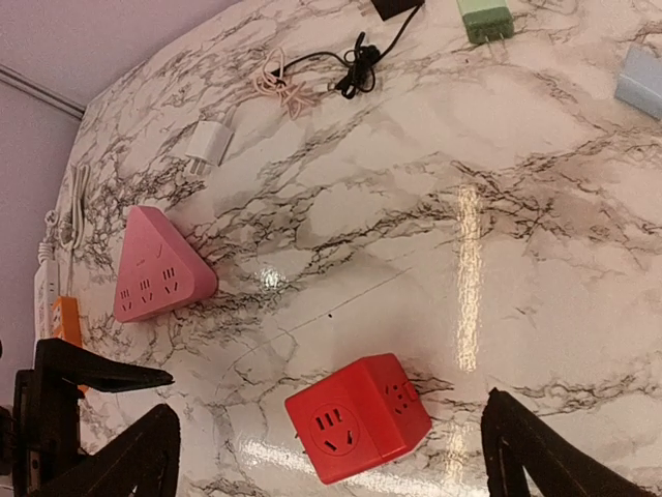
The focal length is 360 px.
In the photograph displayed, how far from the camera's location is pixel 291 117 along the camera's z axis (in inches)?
13.03

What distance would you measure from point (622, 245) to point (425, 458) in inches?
7.49

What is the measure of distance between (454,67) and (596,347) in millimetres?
236

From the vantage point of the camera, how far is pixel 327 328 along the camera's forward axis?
263mm

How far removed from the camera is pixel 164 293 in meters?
0.318

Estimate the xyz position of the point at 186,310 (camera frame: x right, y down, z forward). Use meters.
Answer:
(-0.138, 0.065, 0.343)

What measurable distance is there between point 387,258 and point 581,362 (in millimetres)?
153

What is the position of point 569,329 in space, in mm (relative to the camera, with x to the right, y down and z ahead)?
(153, 52, 181)

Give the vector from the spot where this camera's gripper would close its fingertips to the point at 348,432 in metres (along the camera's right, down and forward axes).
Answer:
(0.013, 0.049, 0.083)

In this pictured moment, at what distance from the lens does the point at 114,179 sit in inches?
19.67

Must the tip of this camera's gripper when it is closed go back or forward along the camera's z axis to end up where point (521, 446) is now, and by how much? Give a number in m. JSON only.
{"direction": "back", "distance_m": 0.023}

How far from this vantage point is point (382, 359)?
19.9 centimetres

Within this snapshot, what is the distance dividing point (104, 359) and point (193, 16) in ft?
1.848

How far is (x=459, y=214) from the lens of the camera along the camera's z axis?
0.233 meters

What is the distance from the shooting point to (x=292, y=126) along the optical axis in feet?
1.076

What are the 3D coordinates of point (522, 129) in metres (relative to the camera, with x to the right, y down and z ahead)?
(0.145, -0.084, 0.221)

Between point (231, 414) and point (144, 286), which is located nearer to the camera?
point (231, 414)

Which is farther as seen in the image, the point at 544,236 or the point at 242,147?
the point at 242,147

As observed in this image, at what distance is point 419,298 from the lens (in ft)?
0.770

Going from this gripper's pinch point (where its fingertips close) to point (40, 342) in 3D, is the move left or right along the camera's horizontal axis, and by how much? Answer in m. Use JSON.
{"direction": "left", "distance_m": 0.174}

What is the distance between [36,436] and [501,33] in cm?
43.0

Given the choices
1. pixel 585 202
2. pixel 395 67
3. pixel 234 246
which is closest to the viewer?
pixel 585 202

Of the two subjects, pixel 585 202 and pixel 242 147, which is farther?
pixel 242 147

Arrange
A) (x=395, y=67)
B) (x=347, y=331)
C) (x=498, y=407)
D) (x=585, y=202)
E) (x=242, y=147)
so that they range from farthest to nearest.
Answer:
(x=242, y=147)
(x=395, y=67)
(x=347, y=331)
(x=585, y=202)
(x=498, y=407)

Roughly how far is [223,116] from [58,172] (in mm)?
654

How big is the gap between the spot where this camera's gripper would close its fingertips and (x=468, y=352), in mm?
150

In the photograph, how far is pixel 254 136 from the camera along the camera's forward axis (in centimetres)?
35.1
